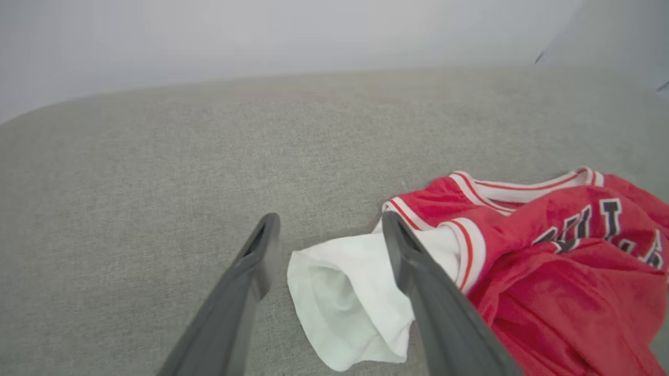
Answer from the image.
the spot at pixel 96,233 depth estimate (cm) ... 20.6
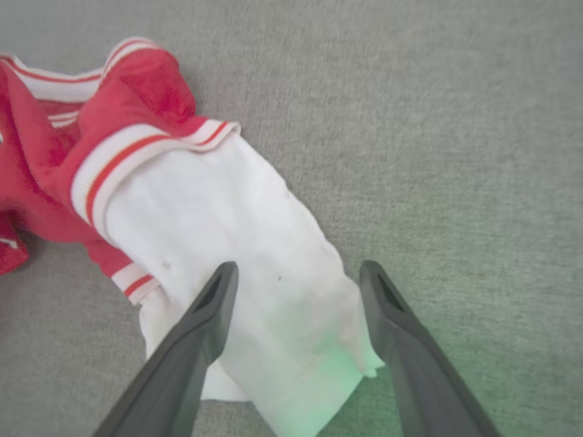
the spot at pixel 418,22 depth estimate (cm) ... 15.0
